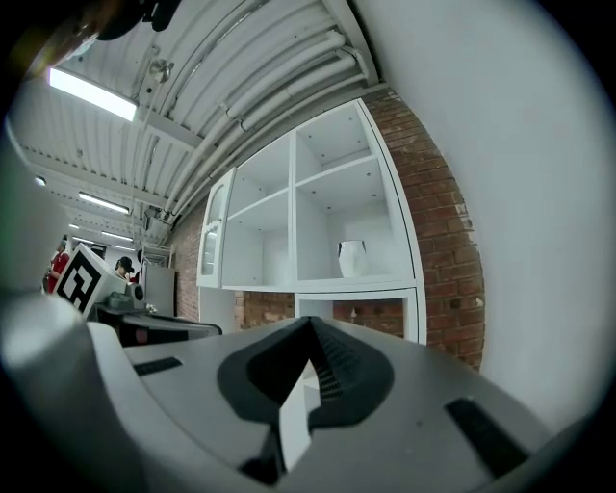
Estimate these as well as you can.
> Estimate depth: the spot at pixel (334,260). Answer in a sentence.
The spot at pixel (334,260) is at a depth of 59.1 centimeters.
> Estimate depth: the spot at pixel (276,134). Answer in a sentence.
The spot at pixel (276,134) is at a depth of 115.0 centimeters.
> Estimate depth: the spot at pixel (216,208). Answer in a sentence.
The spot at pixel (216,208) is at a depth of 74.3 centimeters.
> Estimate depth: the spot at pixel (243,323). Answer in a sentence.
The spot at pixel (243,323) is at a depth of 92.4 centimeters.
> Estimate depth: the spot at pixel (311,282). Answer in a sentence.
The spot at pixel (311,282) is at a depth of 35.8 centimeters.
